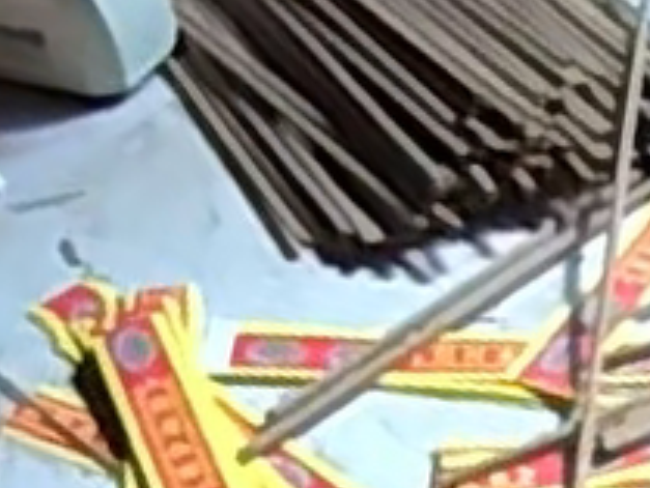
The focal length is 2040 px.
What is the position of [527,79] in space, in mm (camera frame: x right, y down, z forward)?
(74, -61, 747)

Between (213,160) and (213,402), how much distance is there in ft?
0.46

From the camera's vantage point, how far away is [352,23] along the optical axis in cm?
78.9

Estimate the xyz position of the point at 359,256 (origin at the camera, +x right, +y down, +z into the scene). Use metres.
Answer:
(0.012, 0.004, 0.720)

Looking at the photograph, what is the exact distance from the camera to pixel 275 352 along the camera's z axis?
2.222 feet

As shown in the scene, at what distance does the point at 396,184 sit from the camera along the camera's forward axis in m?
0.72

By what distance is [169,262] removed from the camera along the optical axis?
727 mm

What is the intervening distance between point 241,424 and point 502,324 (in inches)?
3.84

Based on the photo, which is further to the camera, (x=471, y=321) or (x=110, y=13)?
(x=110, y=13)

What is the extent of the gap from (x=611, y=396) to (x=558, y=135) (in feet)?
0.40

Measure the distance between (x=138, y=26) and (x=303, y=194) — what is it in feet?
0.37

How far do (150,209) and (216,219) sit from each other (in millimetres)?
26

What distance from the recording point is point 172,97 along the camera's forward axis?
801mm

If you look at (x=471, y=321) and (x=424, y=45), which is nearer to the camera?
(x=471, y=321)

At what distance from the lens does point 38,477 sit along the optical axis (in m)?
0.64

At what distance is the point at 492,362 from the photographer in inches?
26.38

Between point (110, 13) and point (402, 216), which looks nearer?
point (402, 216)

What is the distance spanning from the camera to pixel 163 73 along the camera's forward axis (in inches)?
31.99

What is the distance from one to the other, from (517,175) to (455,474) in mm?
140

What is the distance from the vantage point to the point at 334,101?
77.0cm

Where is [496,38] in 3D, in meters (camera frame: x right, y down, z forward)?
(0.064, -0.077, 0.767)
